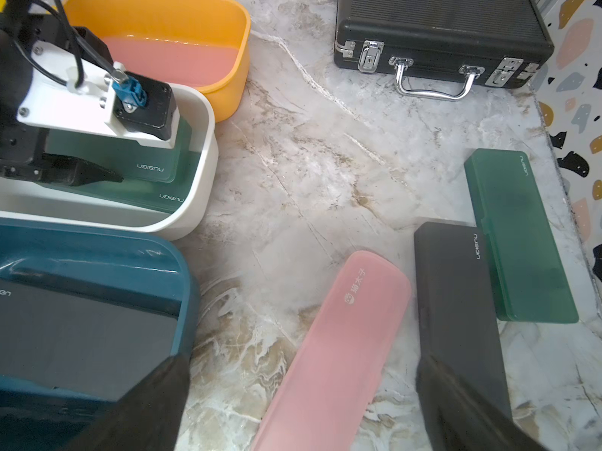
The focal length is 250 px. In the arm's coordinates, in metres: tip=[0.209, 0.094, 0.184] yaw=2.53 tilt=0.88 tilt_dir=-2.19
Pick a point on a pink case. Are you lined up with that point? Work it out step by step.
Pink case: at (339, 352)
Going straight down, the gripper lands at: (303, 353)
Gap right in the picture ≈ 0.035 m
Gap up in the picture ≈ 0.001 m
Picture right, in the arm's axes = (cos(yaw), sin(yaw)) = (cos(2.53), sin(2.53)) = (-0.819, 0.574)
Picture up, in the arm's axes = (-sin(yaw), cos(yaw)) = (-0.574, -0.819)
Move = gap right × picture right + gap up × picture up = 0.035 × (-0.819, 0.574) + 0.001 × (-0.574, -0.819) = (-0.029, 0.019) m
Goal = tip + move = (0.209, 0.094) + (-0.029, 0.019) = (0.180, 0.113) m
Distance to move = √((-0.029)² + 0.019²) = 0.035 m
Lined up (within 0.02 m)? 0.035 ≥ 0.02, so no
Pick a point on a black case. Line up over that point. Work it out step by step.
Black case: at (456, 305)
Going straight down, the gripper lands at: (303, 353)
Gap right in the picture ≈ 0.156 m
Gap up in the picture ≈ 0.042 m
Picture right, in the arm's axes = (cos(yaw), sin(yaw)) = (cos(2.53), sin(2.53)) = (-0.819, 0.574)
Picture up, in the arm's axes = (-sin(yaw), cos(yaw)) = (-0.574, -0.819)
Move = gap right × picture right + gap up × picture up = 0.156 × (-0.819, 0.574) + 0.042 × (-0.574, -0.819) = (-0.152, 0.055) m
Goal = tip + move = (0.209, 0.094) + (-0.152, 0.055) = (0.057, 0.149) m
Distance to move = √((-0.152)² + 0.055²) = 0.162 m
Already lined up (within 0.02 m)? 0.162 ≥ 0.02, so no
